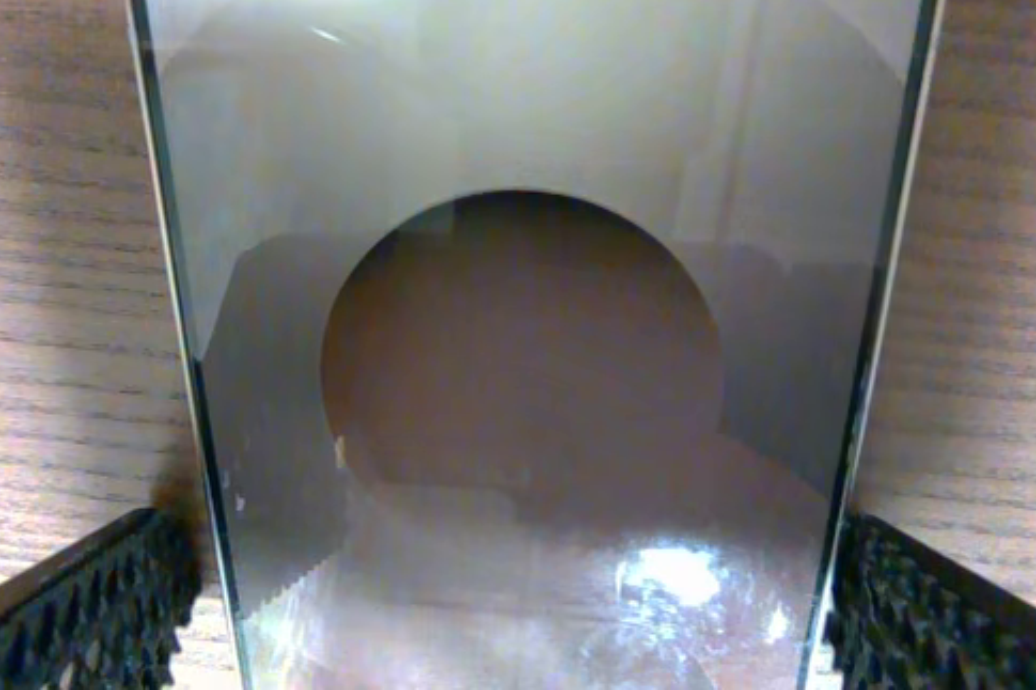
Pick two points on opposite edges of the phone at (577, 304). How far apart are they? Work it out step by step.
Actual span ≈ 7.9 cm
Edges: (176, 304), (885, 304)
Span in pixels = 885 - 176 = 709 px
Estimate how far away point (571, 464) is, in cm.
8.4
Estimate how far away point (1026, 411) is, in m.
0.09
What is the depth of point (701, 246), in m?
0.07
